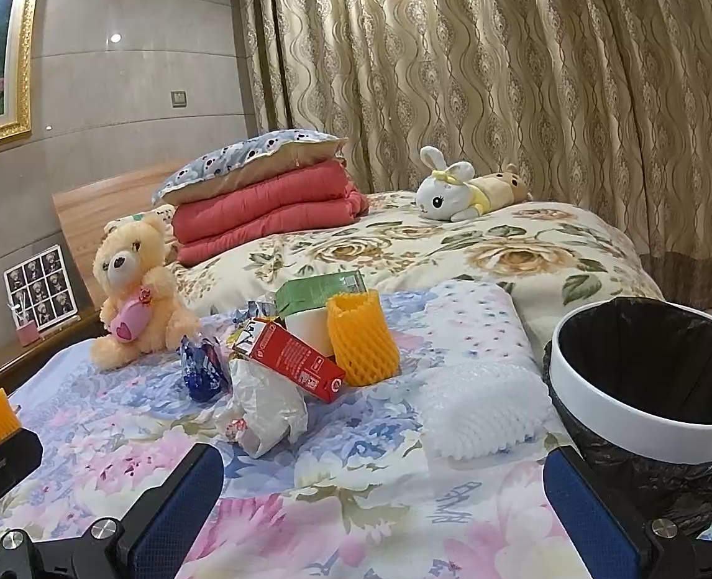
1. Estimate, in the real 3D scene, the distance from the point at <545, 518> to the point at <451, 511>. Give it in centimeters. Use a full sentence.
distance from the point at <545, 518> to the point at <451, 511> is roughly 5.3 cm
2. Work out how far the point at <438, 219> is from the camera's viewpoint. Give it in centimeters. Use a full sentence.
Measured from the camera, the point at <438, 219> is 92.7 cm away.
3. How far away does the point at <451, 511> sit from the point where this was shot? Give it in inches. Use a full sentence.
The estimated depth of the point at <451, 511> from the camera is 7.1 in.
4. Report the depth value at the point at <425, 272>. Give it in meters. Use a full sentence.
The distance from the camera to the point at <425, 272> is 0.621 m.
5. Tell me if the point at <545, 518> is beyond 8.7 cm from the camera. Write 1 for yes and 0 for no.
1
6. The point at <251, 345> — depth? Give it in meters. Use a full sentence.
The depth of the point at <251, 345> is 0.278 m.
